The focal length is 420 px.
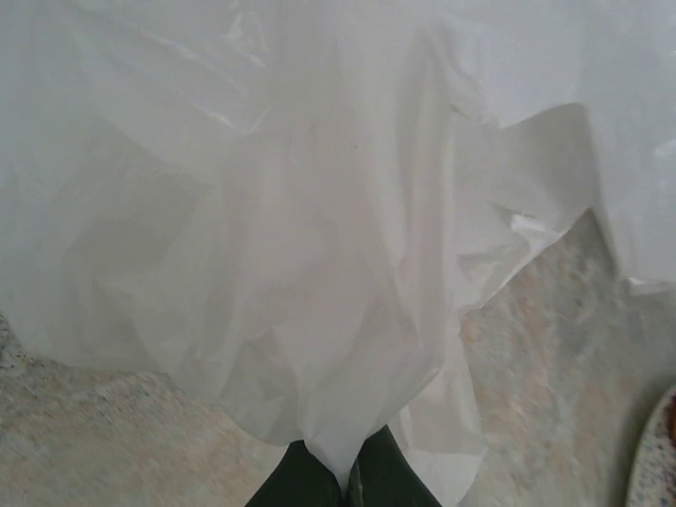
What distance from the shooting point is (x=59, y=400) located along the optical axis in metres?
0.13

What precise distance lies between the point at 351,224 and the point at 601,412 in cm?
21.1

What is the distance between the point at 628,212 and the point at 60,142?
32.2cm

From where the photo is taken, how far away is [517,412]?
226 mm

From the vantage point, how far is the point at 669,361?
12.32 inches

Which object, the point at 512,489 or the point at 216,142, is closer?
the point at 216,142

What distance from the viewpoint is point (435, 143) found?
0.23 meters

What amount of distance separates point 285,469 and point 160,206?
0.12m

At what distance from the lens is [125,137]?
154mm

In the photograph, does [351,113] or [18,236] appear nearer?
[18,236]

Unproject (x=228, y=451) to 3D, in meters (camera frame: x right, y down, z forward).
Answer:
(-0.040, 0.072, 0.151)

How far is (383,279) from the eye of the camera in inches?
7.67

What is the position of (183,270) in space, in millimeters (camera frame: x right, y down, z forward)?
(-58, 6, 156)

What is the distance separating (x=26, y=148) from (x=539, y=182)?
266 millimetres

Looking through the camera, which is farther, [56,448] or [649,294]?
[649,294]

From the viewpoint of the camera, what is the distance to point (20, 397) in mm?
125

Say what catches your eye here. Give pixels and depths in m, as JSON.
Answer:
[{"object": "bag", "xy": [306, 232], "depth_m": 0.181}]

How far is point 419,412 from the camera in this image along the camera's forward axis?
198 mm
